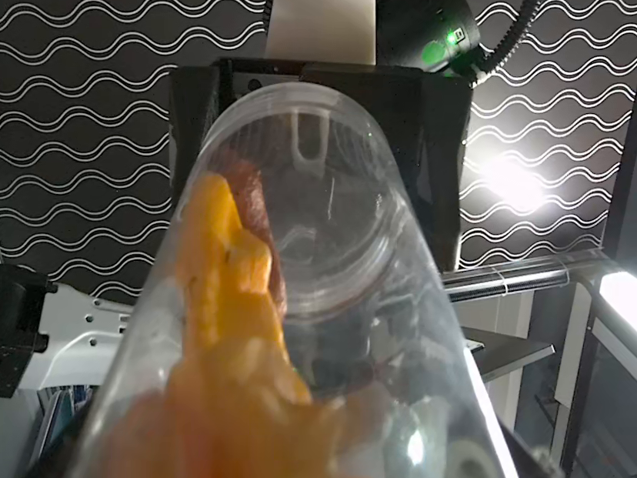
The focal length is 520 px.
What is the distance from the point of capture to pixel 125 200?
68.3cm

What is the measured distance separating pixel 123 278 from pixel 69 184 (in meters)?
0.150

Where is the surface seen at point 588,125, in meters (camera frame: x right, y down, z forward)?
(0.394, -0.161, 0.769)

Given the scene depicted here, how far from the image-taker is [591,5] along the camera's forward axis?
26.72 inches

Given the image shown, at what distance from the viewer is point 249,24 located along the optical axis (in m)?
0.605

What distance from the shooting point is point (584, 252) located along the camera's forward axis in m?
0.881

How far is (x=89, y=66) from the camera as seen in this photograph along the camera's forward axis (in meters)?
0.591

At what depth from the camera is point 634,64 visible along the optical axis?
0.735 meters

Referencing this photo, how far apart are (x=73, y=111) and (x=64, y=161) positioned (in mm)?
65

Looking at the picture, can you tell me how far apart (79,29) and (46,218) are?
0.796ft

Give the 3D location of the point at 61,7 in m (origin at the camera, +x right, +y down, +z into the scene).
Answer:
(-0.303, -0.253, 0.552)

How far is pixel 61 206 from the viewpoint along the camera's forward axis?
669mm

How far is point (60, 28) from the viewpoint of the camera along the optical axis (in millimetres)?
563

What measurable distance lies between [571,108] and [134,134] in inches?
24.17

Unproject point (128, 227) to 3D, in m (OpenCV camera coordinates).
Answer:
(-0.263, -0.018, 0.702)

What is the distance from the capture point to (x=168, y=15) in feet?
1.906
